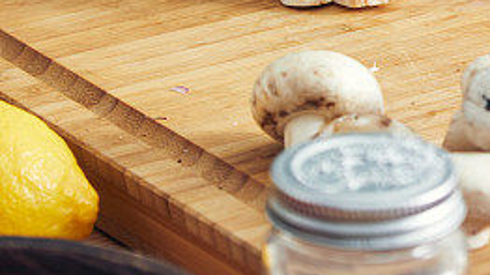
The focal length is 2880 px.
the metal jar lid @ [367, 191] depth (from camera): 852 mm
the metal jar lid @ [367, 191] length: 56 mm
